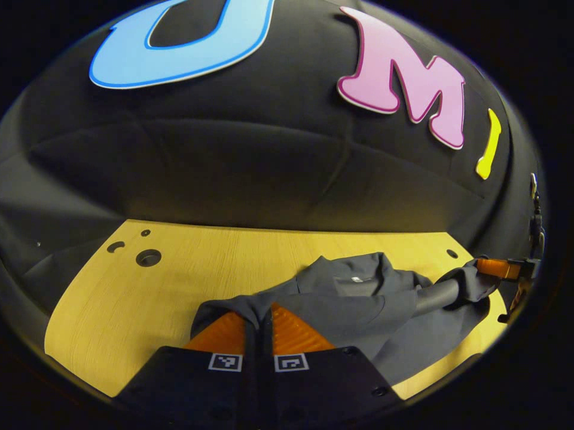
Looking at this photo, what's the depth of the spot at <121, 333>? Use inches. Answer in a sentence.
The camera is separated from the spot at <121, 333> by 5.4 in.
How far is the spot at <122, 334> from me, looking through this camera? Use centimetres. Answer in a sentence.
The distance between the lens and the spot at <122, 334> is 13.8 cm.
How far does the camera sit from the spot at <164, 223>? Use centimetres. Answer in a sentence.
From the lens, the spot at <164, 223> is about 39.1 cm away.
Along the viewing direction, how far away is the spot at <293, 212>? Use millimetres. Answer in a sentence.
The camera is separated from the spot at <293, 212> by 401 mm.
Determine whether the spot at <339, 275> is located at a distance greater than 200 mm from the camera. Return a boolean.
True
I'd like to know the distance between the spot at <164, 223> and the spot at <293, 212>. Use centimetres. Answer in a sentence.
The distance from the spot at <164, 223> to the spot at <293, 212> is 30.7 cm.
